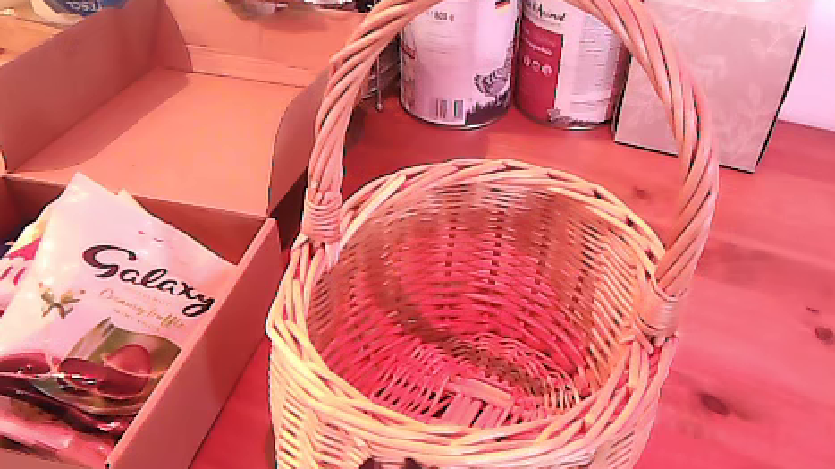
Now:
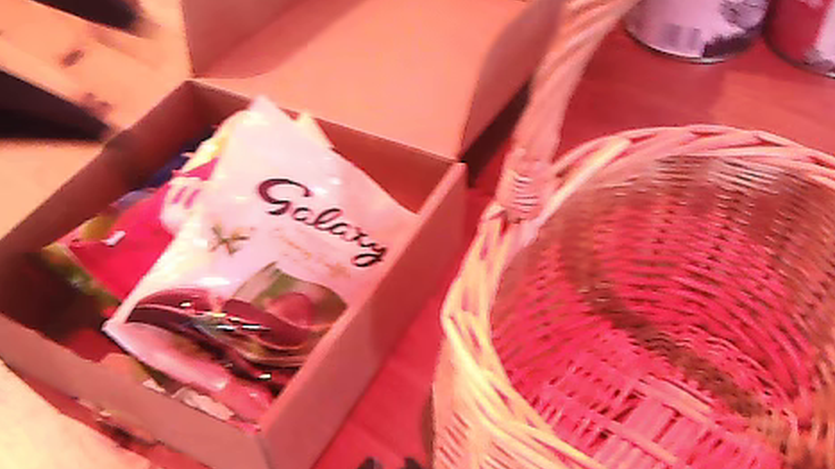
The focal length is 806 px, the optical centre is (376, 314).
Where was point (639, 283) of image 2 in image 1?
[439, 303]
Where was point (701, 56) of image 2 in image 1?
[466, 123]
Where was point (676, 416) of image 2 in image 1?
[483, 405]
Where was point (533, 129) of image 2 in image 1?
[321, 164]
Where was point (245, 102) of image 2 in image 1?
[62, 189]
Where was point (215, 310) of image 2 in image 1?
[53, 370]
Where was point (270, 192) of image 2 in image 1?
[97, 258]
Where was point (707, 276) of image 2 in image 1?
[492, 289]
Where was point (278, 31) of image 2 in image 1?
[88, 128]
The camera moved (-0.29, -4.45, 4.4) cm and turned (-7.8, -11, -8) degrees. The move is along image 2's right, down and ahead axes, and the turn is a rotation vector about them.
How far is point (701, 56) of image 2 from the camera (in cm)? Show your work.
In image 1: (466, 123)
Lens distortion: small
Corrected for the turn = (466, 123) rotated by (7.8, 11, 8) degrees = (672, 18)
Disparity in y = 18 - 56 = -38 px
Pixels from centre = 18 - 314 = -296 px
Depth = (focal length * move down - pixels from centre * move ahead) / disparity = (806 * (-4.45) - (-296) * 4.4) / (-38) = (-3586.7 - (-1302.4)) / (-38) = -2284.3 / (-38) = 60.1 cm
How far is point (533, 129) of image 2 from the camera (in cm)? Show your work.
In image 1: (321, 164)
Lens distortion: small
Corrected for the turn = (321, 164) rotated by (7.8, 11, 8) degrees = (507, 50)
Disparity in y = 50 - 129 = -79 px
Pixels from centre = 50 - 314 = -264 px
Depth = (focal length * move down - pixels from centre * move ahead) / disparity = (806 * (-4.45) - (-264) * 4.4) / (-79) = (-3586.7 - (-1161.6)) / (-79) = -2425.1 / (-79) = 30.7 cm
